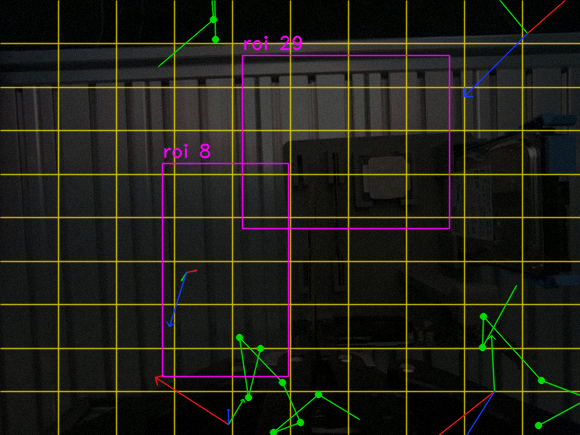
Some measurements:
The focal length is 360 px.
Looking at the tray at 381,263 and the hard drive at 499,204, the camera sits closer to the hard drive.
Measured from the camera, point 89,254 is 0.388 m away.
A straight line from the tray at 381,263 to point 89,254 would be 0.318 m long.
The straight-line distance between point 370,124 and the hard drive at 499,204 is 0.163 m.
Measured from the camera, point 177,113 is 0.386 m away.
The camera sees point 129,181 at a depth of 0.388 m.
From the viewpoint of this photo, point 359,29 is 1.221 m away.
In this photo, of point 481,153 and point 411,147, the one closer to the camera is point 481,153.
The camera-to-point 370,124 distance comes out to 0.387 m.
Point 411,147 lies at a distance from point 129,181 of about 0.308 m.
